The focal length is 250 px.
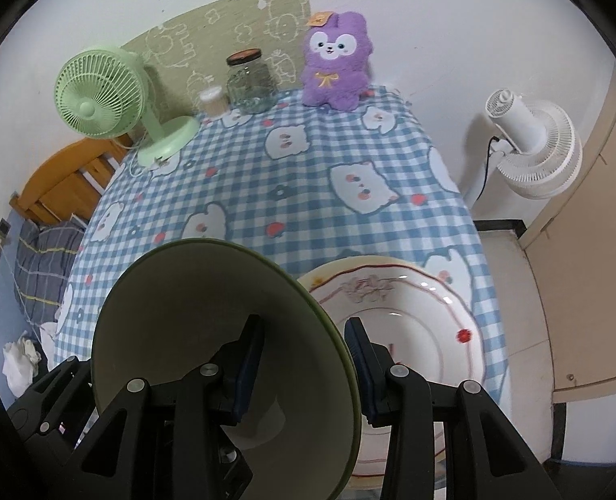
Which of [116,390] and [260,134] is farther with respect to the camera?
[260,134]

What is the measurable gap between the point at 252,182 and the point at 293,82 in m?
0.320

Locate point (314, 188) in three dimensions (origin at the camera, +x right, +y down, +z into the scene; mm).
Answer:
(9, -83, 330)

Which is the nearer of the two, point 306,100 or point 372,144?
point 372,144

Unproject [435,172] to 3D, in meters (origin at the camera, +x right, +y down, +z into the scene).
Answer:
(0.188, -0.116, 0.320)

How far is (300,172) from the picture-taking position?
351 millimetres

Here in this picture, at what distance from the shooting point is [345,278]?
209mm

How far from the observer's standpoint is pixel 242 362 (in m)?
0.079

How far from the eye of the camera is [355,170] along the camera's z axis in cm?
34.1

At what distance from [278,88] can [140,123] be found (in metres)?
0.397

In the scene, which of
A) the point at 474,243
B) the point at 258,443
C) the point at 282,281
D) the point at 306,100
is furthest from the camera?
the point at 306,100

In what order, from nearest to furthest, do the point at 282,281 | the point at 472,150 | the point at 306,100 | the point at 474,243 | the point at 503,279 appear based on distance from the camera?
the point at 282,281 → the point at 474,243 → the point at 306,100 → the point at 472,150 → the point at 503,279

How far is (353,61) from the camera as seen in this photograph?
35.4 cm

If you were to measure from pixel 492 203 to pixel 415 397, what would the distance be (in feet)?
3.810

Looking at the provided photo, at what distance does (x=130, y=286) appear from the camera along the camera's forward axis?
95 mm

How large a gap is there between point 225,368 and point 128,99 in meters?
0.455

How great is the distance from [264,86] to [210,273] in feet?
1.523

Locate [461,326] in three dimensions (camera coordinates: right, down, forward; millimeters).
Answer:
(128, 62, 171)

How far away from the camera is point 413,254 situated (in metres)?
0.264

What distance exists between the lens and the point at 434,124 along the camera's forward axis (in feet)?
1.872

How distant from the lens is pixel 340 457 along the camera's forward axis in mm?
62

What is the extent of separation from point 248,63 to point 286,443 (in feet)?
1.749

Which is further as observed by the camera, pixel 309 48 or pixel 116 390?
pixel 309 48
